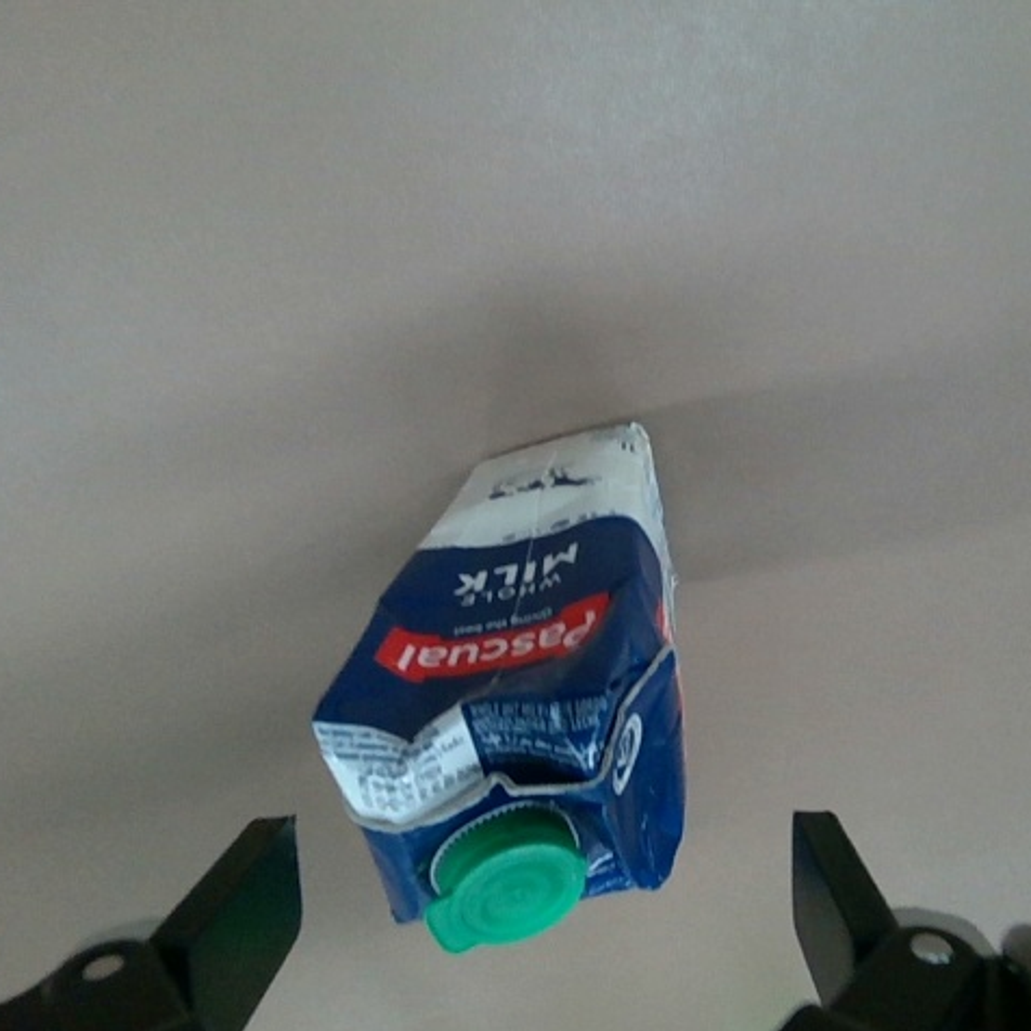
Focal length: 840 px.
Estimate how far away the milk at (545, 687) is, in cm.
18.7
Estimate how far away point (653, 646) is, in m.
0.196
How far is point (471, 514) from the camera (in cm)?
27.7
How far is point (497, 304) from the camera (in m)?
0.330
